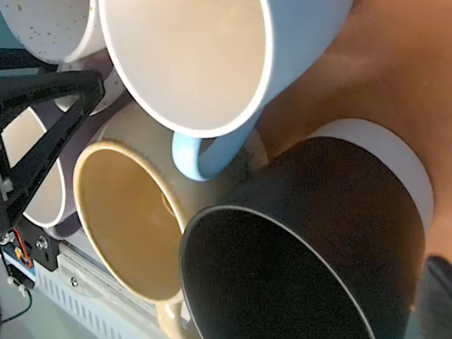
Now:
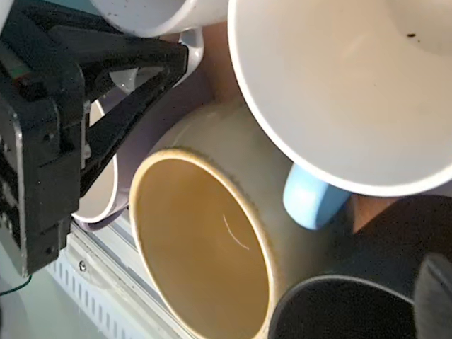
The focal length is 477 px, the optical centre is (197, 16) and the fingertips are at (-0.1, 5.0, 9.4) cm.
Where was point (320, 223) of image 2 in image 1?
[207, 174]
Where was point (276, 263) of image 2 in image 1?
[184, 216]
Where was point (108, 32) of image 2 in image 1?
[24, 70]
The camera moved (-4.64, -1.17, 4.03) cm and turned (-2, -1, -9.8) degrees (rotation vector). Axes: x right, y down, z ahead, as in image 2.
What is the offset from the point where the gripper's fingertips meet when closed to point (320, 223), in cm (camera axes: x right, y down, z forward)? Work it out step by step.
In image 1: (207, 174)
Lens distortion: small
Without the rotation = (207, 174) rotated by (2, 1, 9.8) degrees = (190, 156)
Shift in x = 190 − 320 = -130 px
Pixels from centre = 190 − 197 = -7 px
Depth = (focal length × move right − pixels from centre × move ahead) ÷ shift = (477 × (-4.64) − (-7) × 4.03) ÷ (-130) = (-2213.28 − (-28.21)) ÷ (-130) = -2185.07 ÷ (-130) = 16.8 cm
Right of the camera ≈ 4.3 cm
Down from the camera ≈ 6.9 cm
Offset = (right, down, depth) − fingertips = (4.3, 6.9, 16.8) − (-0.1, 5.0, 9.4) = (4.4, 1.9, 7.4) cm
Between the fingers? no
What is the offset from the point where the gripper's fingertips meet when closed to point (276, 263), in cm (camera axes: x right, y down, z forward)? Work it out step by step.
In image 1: (184, 216)
Lens distortion: small
Without the rotation = (184, 216) rotated by (2, 1, 9.8) degrees = (160, 192)
Shift in x = 160 − 276 = -116 px
Pixels from centre = 160 − 197 = -37 px
Depth = (focal length × move right − pixels from centre × move ahead) ÷ shift = (477 × (-4.64) − (-37) × 4.03) ÷ (-116) = (-2213.28 − (-149.11)) ÷ (-116) = -2064.17 ÷ (-116) = 17.8 cm
Right of the camera ≈ 2.9 cm
Down from the camera ≈ 8.7 cm
Offset = (right, down, depth) − fingertips = (2.9, 8.7, 17.8) − (-0.1, 5.0, 9.4) = (3.0, 3.7, 8.4) cm
Between the fingers? no
